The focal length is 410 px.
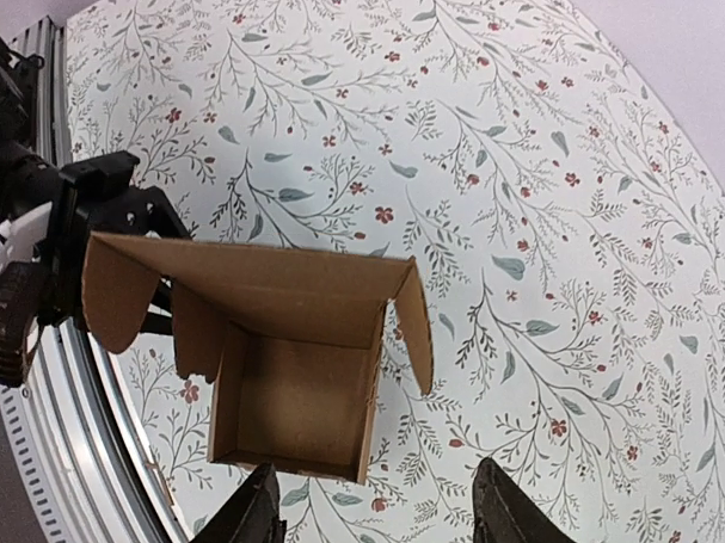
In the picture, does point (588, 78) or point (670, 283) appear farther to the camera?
point (588, 78)

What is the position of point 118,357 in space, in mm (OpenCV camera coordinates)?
(-220, 77, 318)

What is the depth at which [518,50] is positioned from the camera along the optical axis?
0.422 metres

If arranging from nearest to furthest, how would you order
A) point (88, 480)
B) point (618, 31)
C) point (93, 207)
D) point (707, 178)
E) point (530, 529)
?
point (530, 529), point (93, 207), point (88, 480), point (707, 178), point (618, 31)

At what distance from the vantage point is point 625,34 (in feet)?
1.352

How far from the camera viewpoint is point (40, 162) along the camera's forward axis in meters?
0.188

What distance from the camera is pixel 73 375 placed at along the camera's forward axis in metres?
0.311

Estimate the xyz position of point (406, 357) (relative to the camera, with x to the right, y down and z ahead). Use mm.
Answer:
(35, 69, 323)

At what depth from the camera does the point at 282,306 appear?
0.624 feet

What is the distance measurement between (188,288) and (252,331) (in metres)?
0.117

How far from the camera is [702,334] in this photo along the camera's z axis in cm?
32.7

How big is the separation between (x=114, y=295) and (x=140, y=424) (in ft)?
0.737

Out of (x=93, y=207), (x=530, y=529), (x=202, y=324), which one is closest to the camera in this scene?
(x=530, y=529)

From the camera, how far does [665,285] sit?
1.121 ft

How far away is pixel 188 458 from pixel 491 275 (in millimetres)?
304

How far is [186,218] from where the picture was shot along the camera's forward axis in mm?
355

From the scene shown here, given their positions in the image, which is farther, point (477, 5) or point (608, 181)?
point (477, 5)

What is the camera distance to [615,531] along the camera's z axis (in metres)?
0.276

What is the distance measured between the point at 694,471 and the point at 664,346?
144mm

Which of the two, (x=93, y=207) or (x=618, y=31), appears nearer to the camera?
(x=93, y=207)

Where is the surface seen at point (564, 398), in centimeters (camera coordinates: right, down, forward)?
(17.5, 11.0, 31.3)

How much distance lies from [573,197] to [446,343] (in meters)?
0.199

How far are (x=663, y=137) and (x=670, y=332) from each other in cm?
24.8
